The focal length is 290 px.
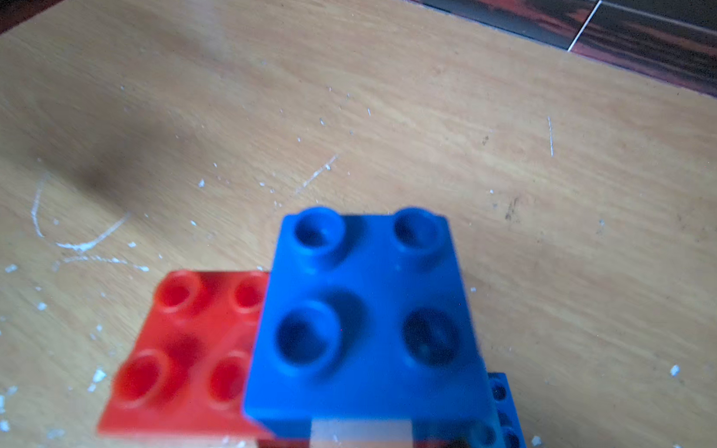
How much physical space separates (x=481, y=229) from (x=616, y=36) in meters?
0.315

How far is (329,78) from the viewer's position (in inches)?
12.90

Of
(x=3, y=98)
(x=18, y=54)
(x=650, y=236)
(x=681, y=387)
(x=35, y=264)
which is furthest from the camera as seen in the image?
(x=18, y=54)

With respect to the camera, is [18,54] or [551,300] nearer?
[551,300]

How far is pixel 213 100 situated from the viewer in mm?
307

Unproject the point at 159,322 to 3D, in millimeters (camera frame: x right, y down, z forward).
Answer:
(-50, 23, 73)

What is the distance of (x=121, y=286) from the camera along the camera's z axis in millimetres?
215

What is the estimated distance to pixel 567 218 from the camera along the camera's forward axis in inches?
10.07

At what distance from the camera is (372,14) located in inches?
15.24

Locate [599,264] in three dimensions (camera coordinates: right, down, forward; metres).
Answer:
(0.191, 0.030, 0.237)

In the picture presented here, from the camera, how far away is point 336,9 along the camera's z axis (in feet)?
1.280

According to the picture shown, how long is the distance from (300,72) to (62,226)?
25.9cm

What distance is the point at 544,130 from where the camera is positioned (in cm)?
30.3

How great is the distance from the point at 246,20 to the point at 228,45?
0.165ft

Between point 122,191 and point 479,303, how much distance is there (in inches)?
12.25

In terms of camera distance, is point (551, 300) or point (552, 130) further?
point (552, 130)

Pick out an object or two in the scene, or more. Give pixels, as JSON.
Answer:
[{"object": "red brick", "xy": [183, 356]}]

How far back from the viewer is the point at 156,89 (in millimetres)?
312
